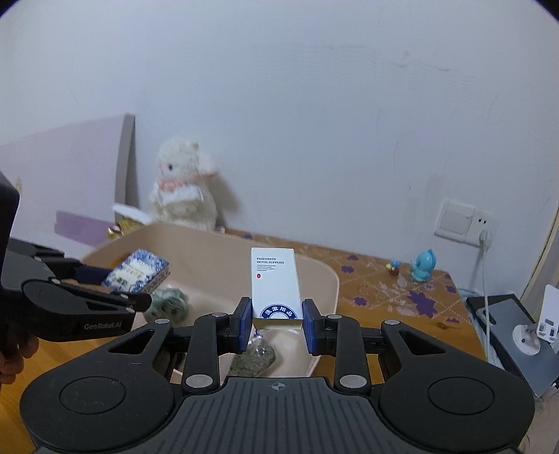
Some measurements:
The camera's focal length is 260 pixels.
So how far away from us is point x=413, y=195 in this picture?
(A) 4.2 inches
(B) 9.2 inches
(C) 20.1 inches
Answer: C
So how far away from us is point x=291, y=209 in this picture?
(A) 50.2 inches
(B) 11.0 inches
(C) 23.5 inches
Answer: C
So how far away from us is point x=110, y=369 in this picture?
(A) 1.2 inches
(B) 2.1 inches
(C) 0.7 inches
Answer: B
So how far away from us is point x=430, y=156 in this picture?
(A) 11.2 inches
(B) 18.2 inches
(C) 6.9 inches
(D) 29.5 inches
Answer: B
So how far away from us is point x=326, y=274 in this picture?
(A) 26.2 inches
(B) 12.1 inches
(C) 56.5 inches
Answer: B
